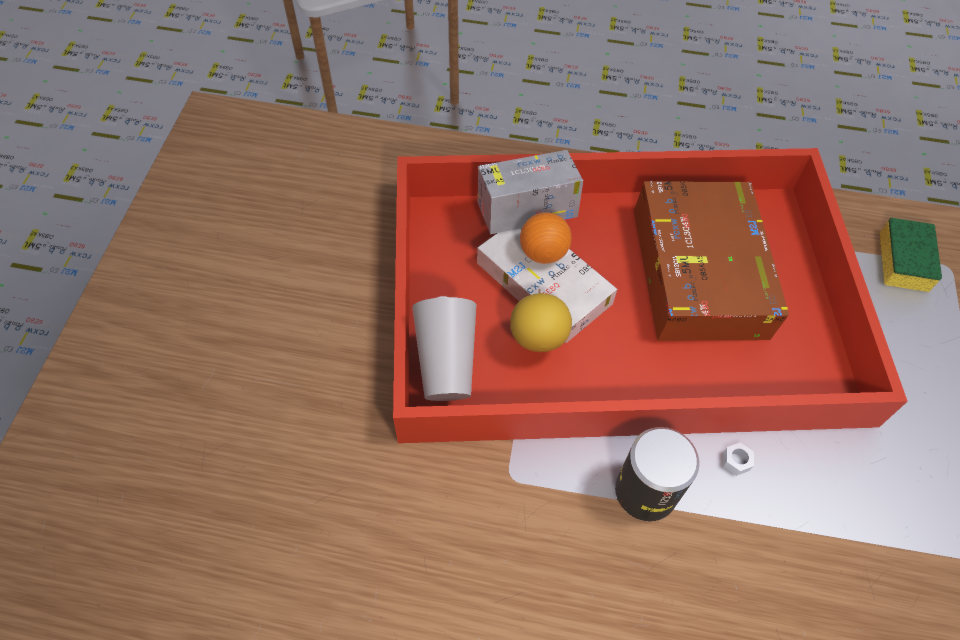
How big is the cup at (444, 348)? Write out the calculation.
True size: about 12.0 cm
Edges: (444, 297), (444, 400)
Apparent size = 400 - 297 = 103 px
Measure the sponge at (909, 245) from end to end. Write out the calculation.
True size: about 10.1 cm
Edges: (907, 220), (913, 289)
Apparent size = sqrt((913 - 907)^2 + (289 - 220)^2) = 69 px
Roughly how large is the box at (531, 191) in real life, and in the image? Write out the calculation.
True size: about 14.0 cm
Edges: (478, 201), (582, 182)
Apparent size = sqrt((582 - 478)^2 + (201 - 182)^2) = 106 px
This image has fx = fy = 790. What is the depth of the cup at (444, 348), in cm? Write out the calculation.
Distance from the camera = focal length * true size / apparent size = 790 * 12.0 / 103 = 92.0 cm
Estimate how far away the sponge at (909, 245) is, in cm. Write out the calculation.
Distance from the camera = focal length * true size / apparent size = 790 * 10.1 / 69 = 115.6 cm
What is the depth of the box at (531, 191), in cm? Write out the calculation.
Distance from the camera = focal length * true size / apparent size = 790 * 14.0 / 106 = 104.3 cm
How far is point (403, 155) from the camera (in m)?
1.217
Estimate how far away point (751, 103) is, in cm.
247.8
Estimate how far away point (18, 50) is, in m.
2.553
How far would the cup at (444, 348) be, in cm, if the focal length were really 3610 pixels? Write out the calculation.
Distance from the camera = focal length * true size / apparent size = 3610 * 12.0 / 103 = 420.6 cm
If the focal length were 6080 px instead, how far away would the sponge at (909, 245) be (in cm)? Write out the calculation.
Distance from the camera = focal length * true size / apparent size = 6080 * 10.1 / 69 = 890.0 cm
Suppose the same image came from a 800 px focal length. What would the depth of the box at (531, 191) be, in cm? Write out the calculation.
Distance from the camera = focal length * true size / apparent size = 800 * 14.0 / 106 = 105.7 cm
